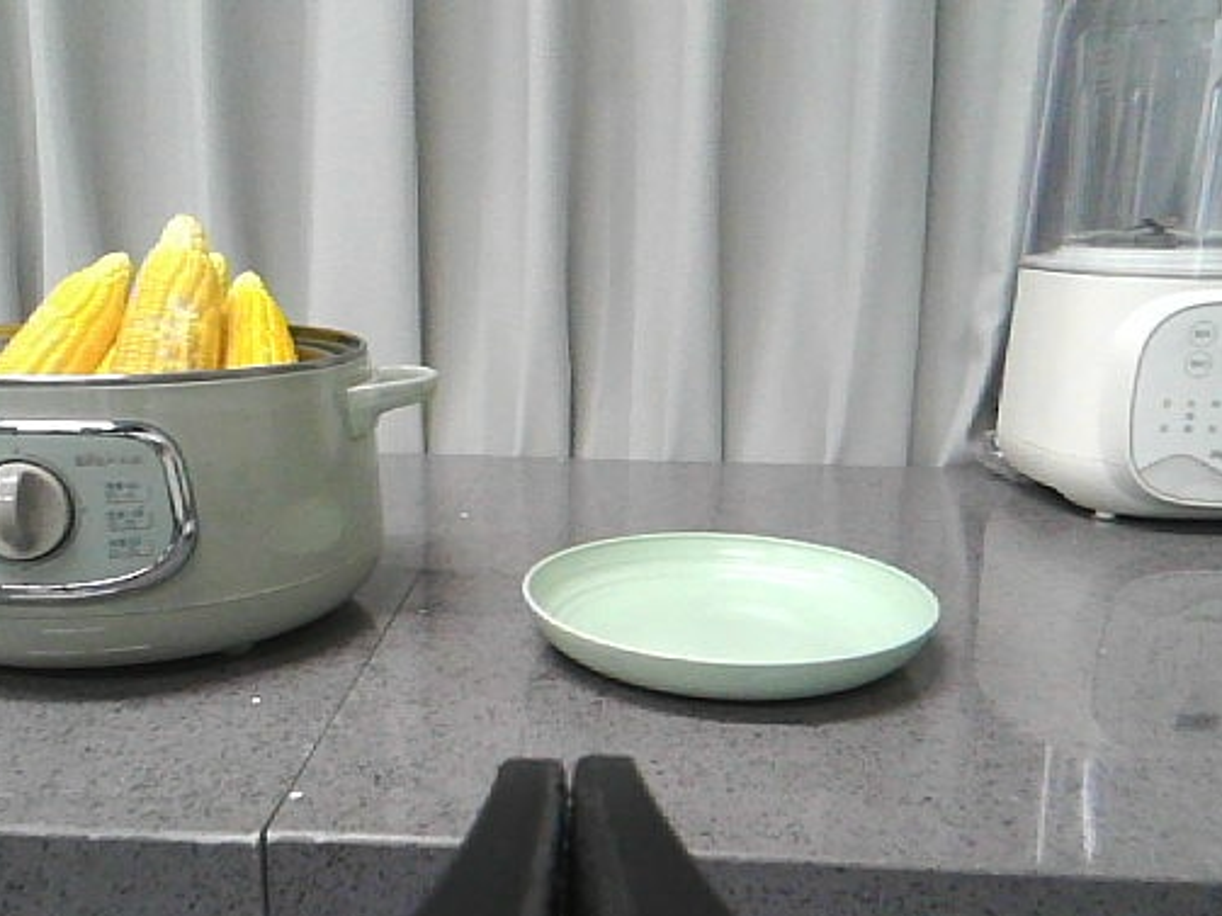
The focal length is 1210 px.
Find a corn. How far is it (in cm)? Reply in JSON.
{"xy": [66, 338], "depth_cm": 62.8}
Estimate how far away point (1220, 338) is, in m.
0.757
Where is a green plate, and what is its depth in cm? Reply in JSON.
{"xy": [734, 618], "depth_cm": 60.8}
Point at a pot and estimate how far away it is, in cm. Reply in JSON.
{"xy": [44, 521], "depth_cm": 48.1}
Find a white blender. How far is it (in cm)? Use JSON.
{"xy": [1179, 341], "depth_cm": 76.1}
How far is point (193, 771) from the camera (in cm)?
45.5
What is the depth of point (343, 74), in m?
0.940
